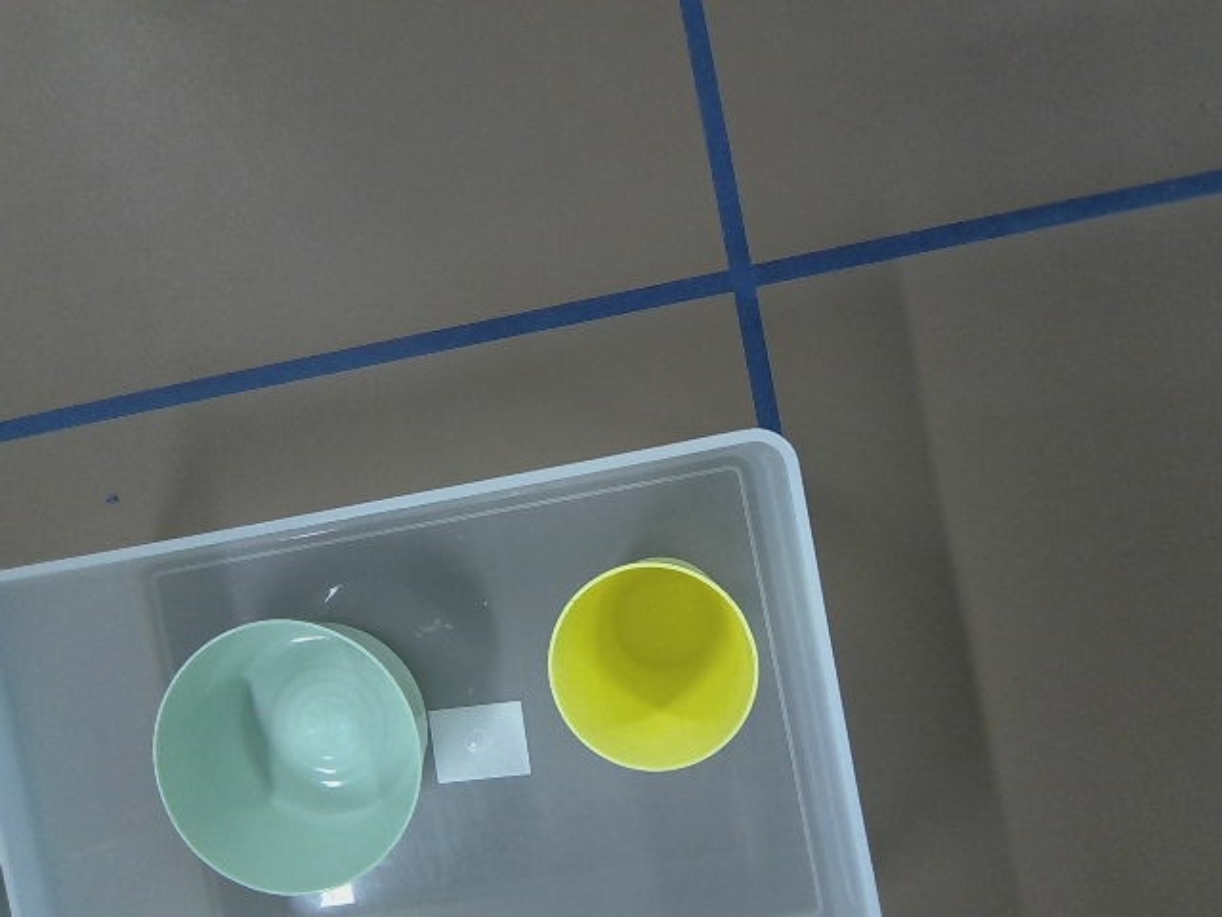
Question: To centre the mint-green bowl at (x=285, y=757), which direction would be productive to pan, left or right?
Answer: left

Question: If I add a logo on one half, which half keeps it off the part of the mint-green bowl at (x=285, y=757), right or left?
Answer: right

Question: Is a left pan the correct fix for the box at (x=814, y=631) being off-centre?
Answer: no

